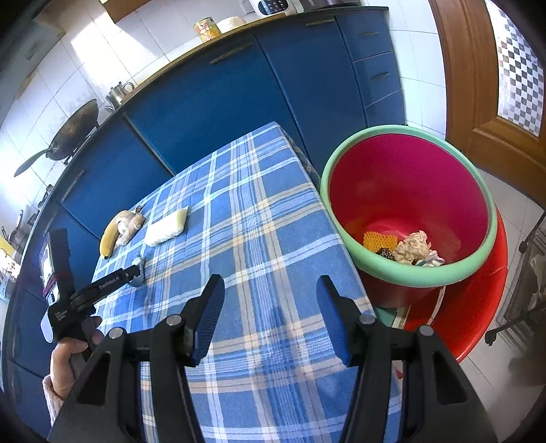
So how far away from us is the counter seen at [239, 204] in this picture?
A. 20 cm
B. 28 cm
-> B
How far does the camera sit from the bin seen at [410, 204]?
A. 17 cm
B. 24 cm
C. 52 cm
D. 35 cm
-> D
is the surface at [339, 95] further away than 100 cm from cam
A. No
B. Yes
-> A
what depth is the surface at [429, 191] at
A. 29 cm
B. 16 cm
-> A
